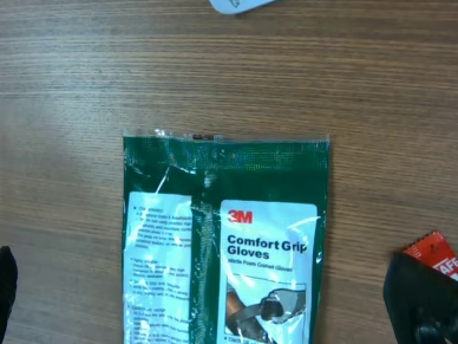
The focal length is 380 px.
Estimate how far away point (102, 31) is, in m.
0.285
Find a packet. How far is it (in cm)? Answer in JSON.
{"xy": [226, 198], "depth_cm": 24.8}
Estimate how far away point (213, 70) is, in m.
0.263
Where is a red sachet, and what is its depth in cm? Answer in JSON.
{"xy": [431, 250], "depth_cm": 22.5}
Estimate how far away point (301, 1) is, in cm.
24.8
